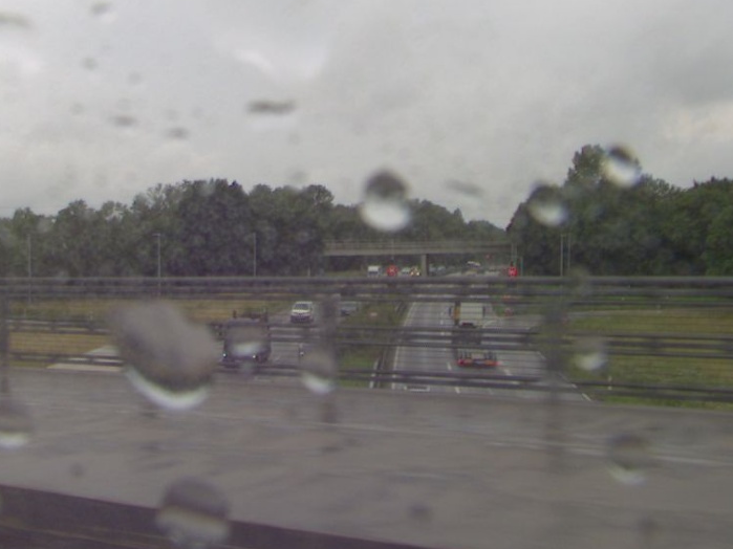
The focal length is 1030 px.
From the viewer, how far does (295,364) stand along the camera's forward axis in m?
10.3

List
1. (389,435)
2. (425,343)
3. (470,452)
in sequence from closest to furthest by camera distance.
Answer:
(470,452) < (389,435) < (425,343)

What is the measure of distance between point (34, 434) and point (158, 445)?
1.15 m

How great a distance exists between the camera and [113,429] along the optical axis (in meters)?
7.88

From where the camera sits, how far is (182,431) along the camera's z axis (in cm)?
780

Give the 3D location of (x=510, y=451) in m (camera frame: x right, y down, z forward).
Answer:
(0.94, 1.15, 7.21)

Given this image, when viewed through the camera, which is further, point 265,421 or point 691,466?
point 265,421

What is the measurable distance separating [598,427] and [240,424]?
8.91ft

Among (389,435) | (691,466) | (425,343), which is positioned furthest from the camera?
(425,343)

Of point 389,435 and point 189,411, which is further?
point 189,411

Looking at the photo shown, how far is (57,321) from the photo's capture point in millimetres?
11594

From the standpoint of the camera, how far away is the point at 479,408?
9.08 m

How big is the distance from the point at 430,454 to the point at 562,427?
81.7 inches

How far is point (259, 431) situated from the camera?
26.0ft

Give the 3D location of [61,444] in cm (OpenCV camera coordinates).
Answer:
(-223, 120, 728)

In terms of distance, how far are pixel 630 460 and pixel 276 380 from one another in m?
4.49

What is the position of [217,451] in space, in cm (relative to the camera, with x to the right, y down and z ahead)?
(-105, 119, 712)

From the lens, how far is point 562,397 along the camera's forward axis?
9229mm

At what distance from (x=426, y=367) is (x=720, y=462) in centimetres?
338

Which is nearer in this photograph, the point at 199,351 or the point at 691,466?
the point at 691,466

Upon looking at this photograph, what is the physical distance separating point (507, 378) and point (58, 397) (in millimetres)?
4168

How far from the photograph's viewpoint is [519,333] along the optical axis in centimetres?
940

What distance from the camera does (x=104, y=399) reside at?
927 cm
